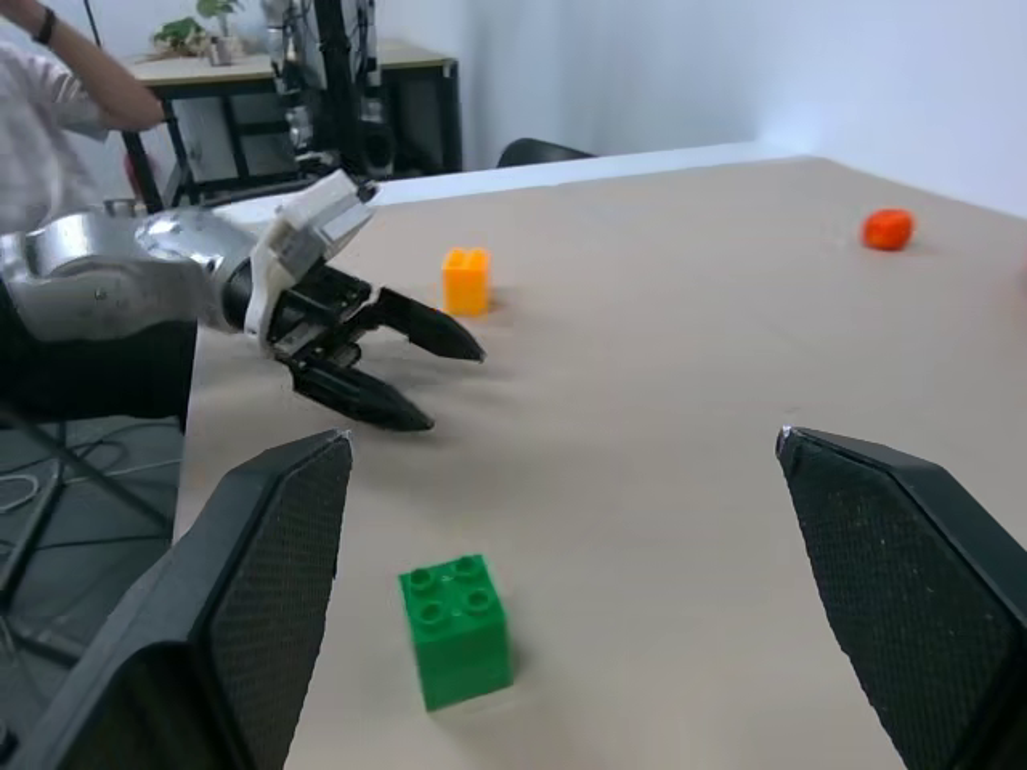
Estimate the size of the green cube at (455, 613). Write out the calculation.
Physical size ≈ 4.6 cm
Edge pixels: (445, 563), (472, 697)
Apparent size = √((472 - 445)² + (697 - 563)²) = 137 px
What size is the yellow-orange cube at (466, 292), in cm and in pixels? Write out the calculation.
Physical size ≈ 4.7 cm
Edge pixels: (466, 251), (466, 315)
Apparent size = 315 - 251 = 64 px
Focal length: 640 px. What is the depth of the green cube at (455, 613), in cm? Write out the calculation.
Depth = focal length · physical size / apparent size = 640 · 4.6 / 137 = 21.5 cm
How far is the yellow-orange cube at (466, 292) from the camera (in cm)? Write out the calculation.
Depth = focal length · physical size / apparent size = 640 · 4.7 / 64 = 47.0 cm
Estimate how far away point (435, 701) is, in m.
0.211
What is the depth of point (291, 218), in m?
0.294
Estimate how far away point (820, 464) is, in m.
0.088
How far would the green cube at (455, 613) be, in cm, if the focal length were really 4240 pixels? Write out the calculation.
Depth = focal length · physical size / apparent size = 4240 · 4.6 / 137 = 142.4 cm
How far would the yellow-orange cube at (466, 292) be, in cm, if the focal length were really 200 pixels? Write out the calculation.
Depth = focal length · physical size / apparent size = 200 · 4.7 / 64 = 14.7 cm
